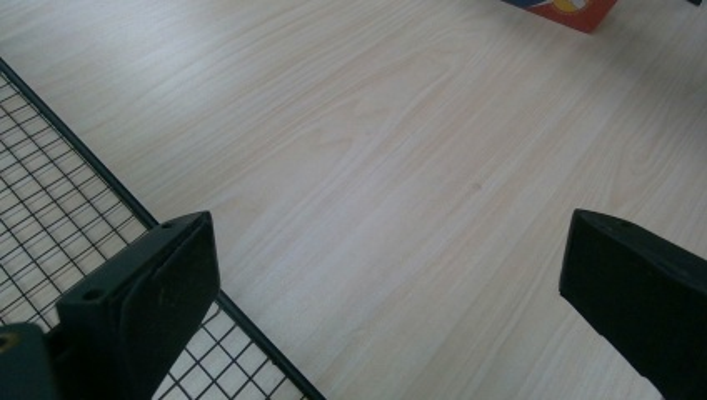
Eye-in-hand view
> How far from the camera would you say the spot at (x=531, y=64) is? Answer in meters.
Around 0.309 m.
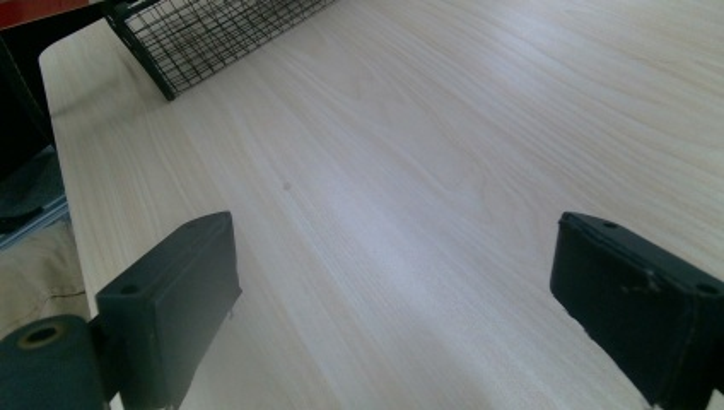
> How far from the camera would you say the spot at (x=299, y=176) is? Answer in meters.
Around 0.260 m.
